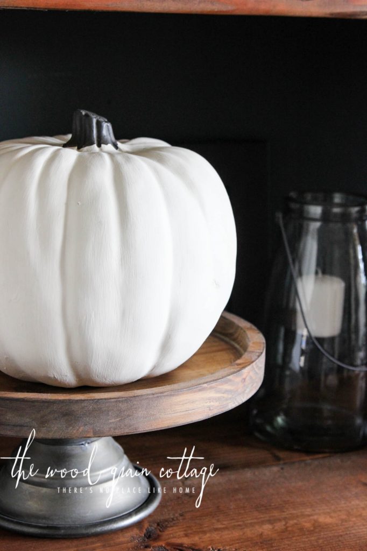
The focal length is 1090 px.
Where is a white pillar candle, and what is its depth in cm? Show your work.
Location: (320, 304)
Edges: (319, 274), (323, 337)
Size in pixels = sqrt((323 - 319)^2 + (337 - 274)^2) = 63 px
Actual size ≈ 6.1 cm
Distance from the camera = focal length * actual size / size in pixels = 1090 * 6.1 / 63 = 105.5 cm
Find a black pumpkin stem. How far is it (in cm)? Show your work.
Location: (90, 131)
Edges: (72, 127), (114, 136)
Size in pixels = sqrt((114 - 72)^2 + (136 - 127)^2) = 43 px
Actual size ≈ 3.3 cm
Distance from the camera = focal length * actual size / size in pixels = 1090 * 3.3 / 43 = 83.7 cm
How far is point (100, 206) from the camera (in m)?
0.791
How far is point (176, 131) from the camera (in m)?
1.106
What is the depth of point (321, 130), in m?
1.163
